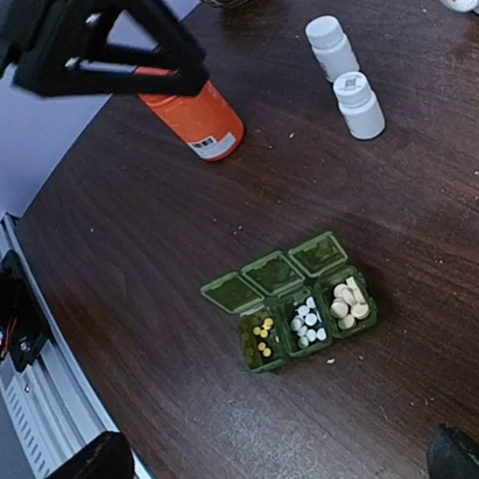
> What sign is the white bottle near (331, 47)'s horizontal offset from centre if leftward counts as positive, negative or positive?
negative
> If you trim the photo inward from its right edge, which gets cut off first, the orange bottle near (204, 120) or the white bottle near (331, 47)?
the white bottle
> After applying np.flipud to the image, which would appear higher, the orange bottle near (204, 120) or the white bottle near (331, 47)?
the orange bottle
> If I draw an arrow from the gripper to the orange bottle near (204, 120), does it point left or right?
left
